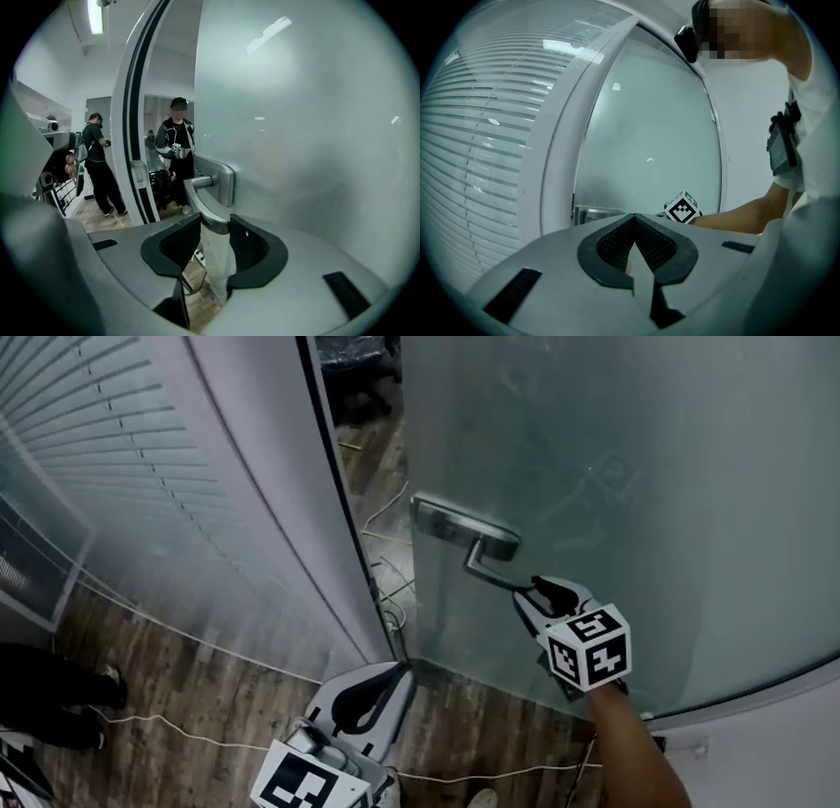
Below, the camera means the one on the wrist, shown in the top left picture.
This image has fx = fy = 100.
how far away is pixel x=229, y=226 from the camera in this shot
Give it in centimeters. 9.1 cm or so.
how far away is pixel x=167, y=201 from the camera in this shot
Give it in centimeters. 143.9 cm or so.
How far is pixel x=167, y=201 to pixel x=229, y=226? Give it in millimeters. It's about 1605 mm.
